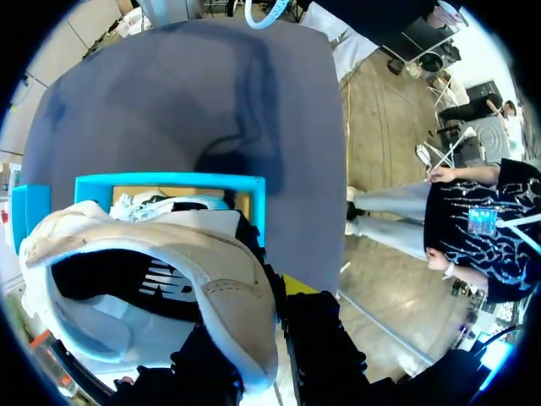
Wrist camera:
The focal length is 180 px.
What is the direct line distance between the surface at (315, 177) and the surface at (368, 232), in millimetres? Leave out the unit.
772
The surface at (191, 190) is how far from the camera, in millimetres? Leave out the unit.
357
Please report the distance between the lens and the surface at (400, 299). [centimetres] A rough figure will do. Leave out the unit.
150
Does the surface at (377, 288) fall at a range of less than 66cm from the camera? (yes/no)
no
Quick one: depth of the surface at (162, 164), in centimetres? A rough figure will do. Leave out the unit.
35
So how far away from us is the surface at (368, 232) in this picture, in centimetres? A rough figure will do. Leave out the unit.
96
